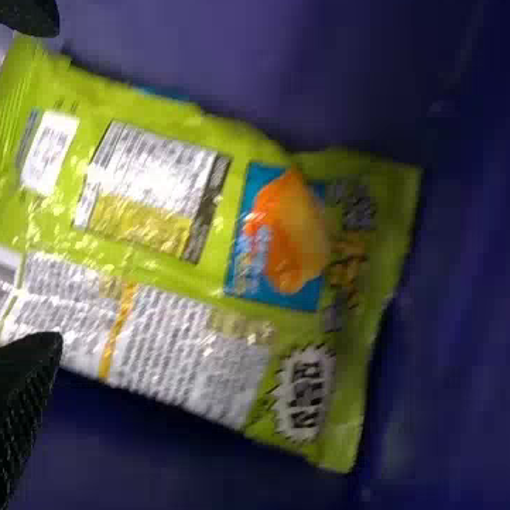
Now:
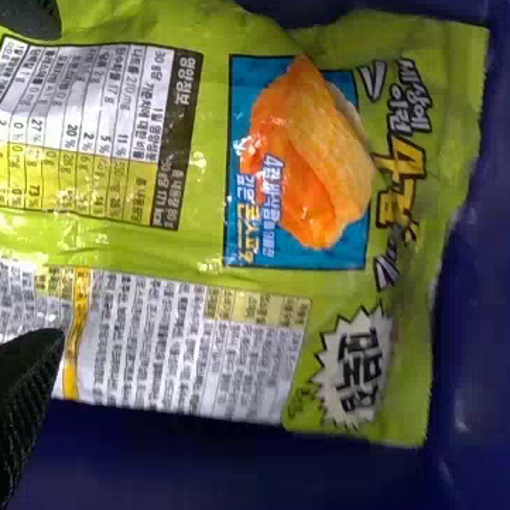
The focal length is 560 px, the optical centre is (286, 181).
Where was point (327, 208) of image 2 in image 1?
[295, 266]
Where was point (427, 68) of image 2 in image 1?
[376, 189]
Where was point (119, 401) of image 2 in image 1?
[134, 384]
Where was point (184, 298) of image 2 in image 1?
[194, 312]
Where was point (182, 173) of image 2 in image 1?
[208, 228]
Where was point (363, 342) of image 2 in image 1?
[310, 370]
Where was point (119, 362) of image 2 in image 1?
[142, 351]
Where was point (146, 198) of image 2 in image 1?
[181, 240]
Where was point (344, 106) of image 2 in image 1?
[315, 203]
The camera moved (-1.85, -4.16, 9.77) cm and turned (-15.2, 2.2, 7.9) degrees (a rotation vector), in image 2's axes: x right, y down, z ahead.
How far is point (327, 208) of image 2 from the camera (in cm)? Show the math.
Match in image 1: (295, 266)
Lens distortion: small
Corrected for the turn = (295, 266) rotated by (15.2, -2.2, -7.9) degrees = (275, 116)
Disparity in y = 116 − 208 = -92 px
Pixels from centre = 116 − 181 = -65 px
Depth = (focal length × move down − pixels from centre × move ahead) / disparity = (560 × (-4.16) − (-65) × 9.77) / (-92) = (-2329.6 − (-635.05)) / (-92) = -1694.55 / (-92) = 18.4 cm
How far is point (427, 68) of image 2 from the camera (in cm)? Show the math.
Match in image 1: (376, 189)
Lens distortion: small
Corrected for the turn = (376, 189) rotated by (15.2, -2.2, -7.9) degrees = (347, 27)
Disparity in x = 347 − 427 = -80 px
Pixels from centre = 347 − 286 = 61 px
Depth = (focal length × move right − pixels from centre × move ahead) / disparity = (560 × (-1.85) − 61 × 9.77) / (-80) = (-1036 − 595.97) / (-80) = -1631.97 / (-80) = 20.4 cm
